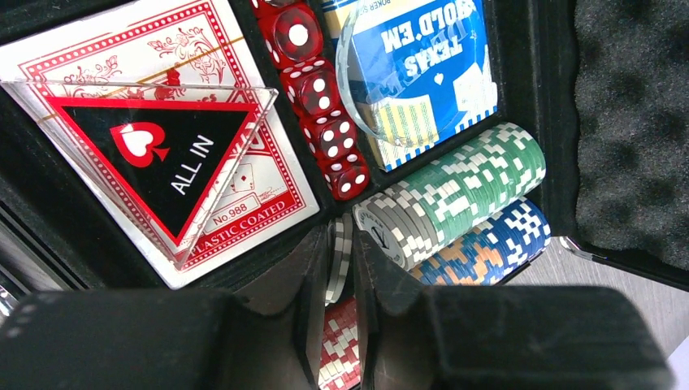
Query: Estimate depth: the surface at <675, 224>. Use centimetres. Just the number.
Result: 16.7
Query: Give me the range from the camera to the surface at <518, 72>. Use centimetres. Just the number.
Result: 15.7
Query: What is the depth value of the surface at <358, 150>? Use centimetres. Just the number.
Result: 14.9
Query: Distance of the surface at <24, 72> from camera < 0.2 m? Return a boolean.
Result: True
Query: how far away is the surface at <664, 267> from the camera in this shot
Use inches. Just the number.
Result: 7.1
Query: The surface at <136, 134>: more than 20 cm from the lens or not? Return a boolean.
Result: False
